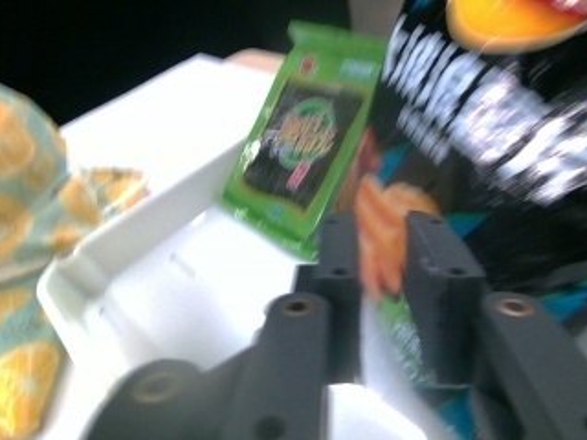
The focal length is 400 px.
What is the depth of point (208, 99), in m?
0.490
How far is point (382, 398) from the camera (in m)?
0.186
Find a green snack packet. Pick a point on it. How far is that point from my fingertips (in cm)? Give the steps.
Where the fingertips would meet: pixel (377, 242), depth ≈ 11.2 cm
Green snack packet: pixel (285, 178), depth ≈ 28.2 cm
Ahead = object depth − fingertip depth = 28.2 − 11.2 = 17.0 cm
Right of the fingertips ≈ -5.2 cm
Down from the fingertips ≈ -3.5 cm
Straight-line distance = √(ahead² + right² + down²) = √(17.0² + (-5.2)² + (-3.5)²) = 18.1 cm
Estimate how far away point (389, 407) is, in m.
0.183
